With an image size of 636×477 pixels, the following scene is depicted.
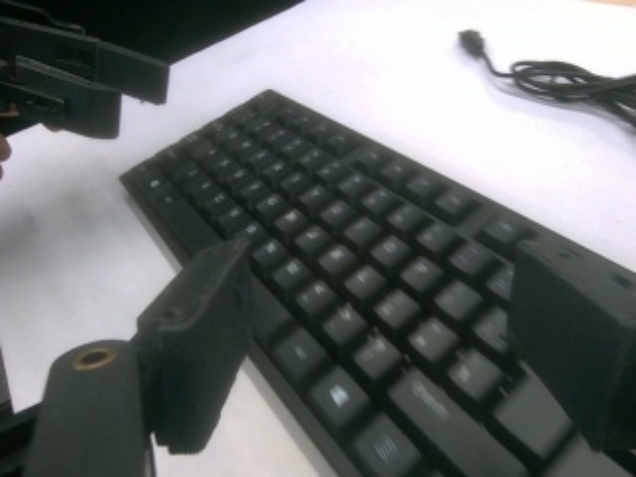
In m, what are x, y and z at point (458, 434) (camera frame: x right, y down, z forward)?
(0.044, 0.061, 0.131)

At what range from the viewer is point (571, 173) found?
22.5 centimetres

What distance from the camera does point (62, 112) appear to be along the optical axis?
0.640 ft

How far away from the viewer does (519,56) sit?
322mm

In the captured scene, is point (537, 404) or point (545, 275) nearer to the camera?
point (545, 275)

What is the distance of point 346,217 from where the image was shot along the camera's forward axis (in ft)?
0.685

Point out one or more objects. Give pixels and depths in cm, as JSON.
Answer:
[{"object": "keys", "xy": [394, 307], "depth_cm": 16.7}]

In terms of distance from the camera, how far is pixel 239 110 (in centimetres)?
31.1

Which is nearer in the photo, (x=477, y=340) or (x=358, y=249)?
(x=477, y=340)

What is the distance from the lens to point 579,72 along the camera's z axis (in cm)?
26.5

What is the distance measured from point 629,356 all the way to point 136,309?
8.61 inches

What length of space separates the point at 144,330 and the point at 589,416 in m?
0.076

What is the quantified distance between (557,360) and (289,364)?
0.339 ft

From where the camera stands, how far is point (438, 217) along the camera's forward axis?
200 millimetres

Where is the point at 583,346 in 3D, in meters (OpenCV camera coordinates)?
(0.046, 0.019, 0.073)

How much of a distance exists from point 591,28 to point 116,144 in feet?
1.288

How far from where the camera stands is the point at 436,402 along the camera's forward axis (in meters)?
0.139

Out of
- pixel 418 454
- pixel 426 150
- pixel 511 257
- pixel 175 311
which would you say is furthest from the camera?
pixel 426 150
